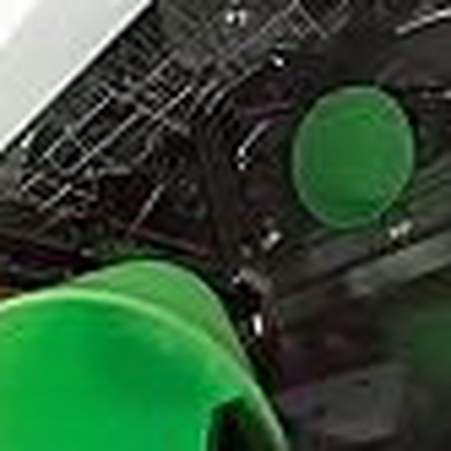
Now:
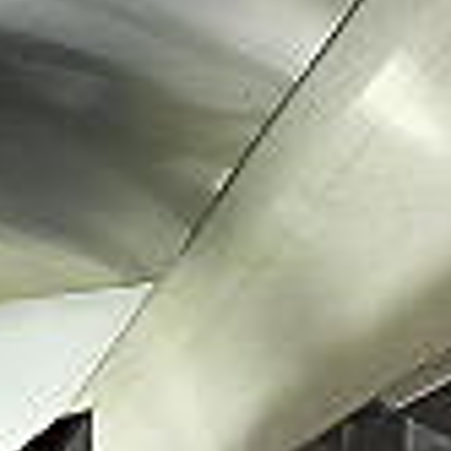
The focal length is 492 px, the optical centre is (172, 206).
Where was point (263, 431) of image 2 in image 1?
out of view
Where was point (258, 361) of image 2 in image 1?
out of view
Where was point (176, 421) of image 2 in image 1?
out of view
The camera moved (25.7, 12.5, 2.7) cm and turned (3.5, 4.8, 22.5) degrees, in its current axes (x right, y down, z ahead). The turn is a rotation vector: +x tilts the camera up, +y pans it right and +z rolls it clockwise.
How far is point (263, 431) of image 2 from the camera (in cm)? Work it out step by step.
Match in image 1: out of view, so can't triangulate
Depth: about 84.3 cm
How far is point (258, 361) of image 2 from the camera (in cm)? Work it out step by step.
Match in image 1: out of view, so can't triangulate
Depth: about 85.2 cm
